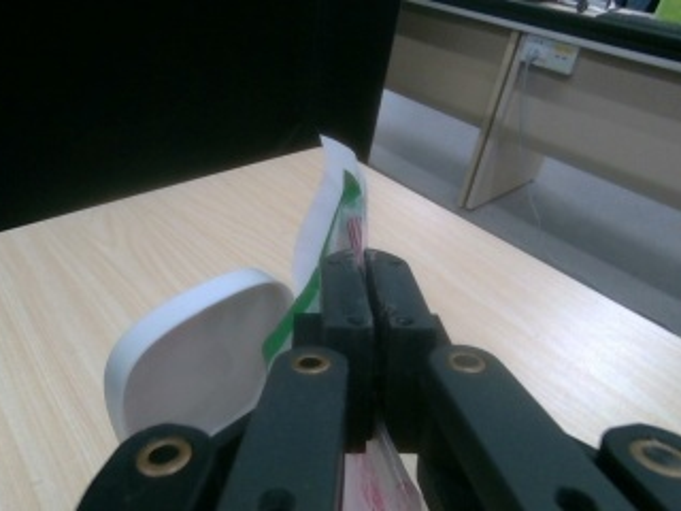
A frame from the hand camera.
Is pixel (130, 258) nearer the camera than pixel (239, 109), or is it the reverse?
Pixel (130, 258).

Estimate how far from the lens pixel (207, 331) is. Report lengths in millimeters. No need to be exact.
About 151 mm.

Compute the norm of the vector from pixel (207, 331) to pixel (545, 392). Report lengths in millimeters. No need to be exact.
About 314 mm.

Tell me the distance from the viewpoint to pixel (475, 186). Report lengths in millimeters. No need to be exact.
About 1898 mm.

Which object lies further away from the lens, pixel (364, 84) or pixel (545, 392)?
Pixel (364, 84).

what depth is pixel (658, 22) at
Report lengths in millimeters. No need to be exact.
About 1458 mm.

